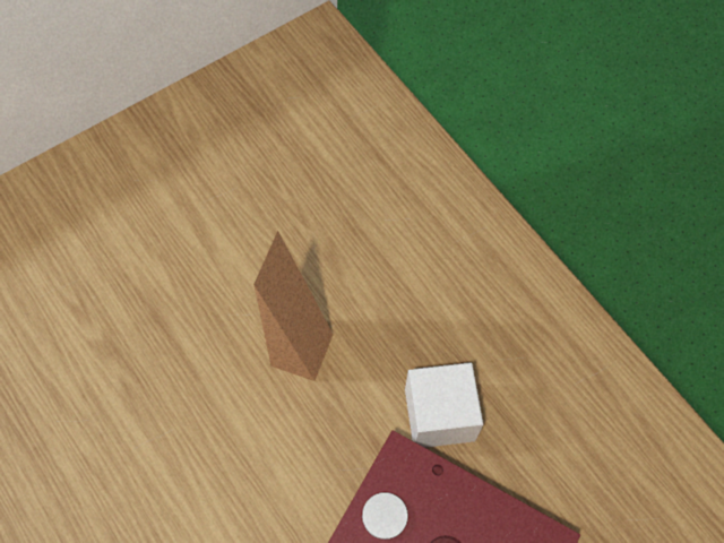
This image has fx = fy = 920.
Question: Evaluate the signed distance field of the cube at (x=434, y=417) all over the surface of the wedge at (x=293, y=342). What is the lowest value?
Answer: 3.5 inches.

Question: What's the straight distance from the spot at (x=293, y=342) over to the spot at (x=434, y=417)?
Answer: 5.8 inches.

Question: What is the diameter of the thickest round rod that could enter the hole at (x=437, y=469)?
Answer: 0.4 inches.

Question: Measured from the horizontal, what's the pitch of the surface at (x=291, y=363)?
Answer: 90°.

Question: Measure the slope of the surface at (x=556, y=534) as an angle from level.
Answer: 0°.

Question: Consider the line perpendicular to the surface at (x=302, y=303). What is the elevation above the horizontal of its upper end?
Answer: 13°.

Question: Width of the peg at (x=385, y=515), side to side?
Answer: 1.6 inches.

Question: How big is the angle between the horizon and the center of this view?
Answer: 64°.

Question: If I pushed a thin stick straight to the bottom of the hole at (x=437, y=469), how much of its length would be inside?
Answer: 0.4 inches.

